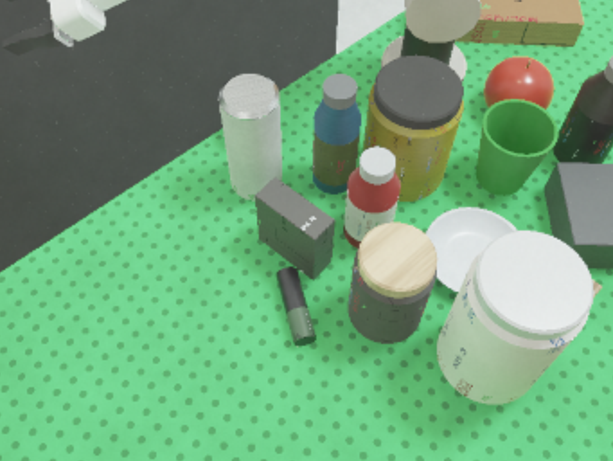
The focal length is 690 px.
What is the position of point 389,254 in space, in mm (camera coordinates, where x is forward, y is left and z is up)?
(539, -65, -19)

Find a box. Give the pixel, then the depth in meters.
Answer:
(295, 227), 0.590 meters

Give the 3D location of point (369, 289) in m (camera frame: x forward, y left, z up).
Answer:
(0.543, -0.050, -0.046)

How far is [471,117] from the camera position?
0.751 meters

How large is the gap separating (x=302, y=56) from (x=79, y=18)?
764mm

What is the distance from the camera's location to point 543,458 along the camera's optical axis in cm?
56.6

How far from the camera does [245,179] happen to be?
0.657 meters

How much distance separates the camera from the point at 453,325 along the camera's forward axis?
0.539m

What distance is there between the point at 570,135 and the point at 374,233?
10.55 inches

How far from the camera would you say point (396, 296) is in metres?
0.532

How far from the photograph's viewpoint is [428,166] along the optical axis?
64.0 cm

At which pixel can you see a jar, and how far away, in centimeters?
(416,119), 58.6 centimeters

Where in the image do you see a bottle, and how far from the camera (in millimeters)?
(337, 134), 615 millimeters

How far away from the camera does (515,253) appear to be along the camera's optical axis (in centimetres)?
49.0

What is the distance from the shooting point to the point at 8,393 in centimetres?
58.8
